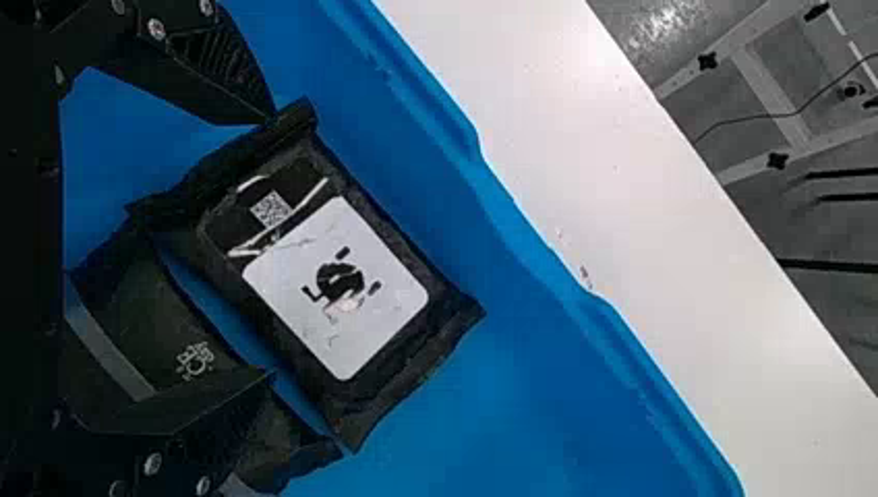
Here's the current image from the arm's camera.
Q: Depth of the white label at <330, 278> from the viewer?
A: approx. 202 millimeters
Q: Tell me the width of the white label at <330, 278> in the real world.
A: approx. 66 millimeters
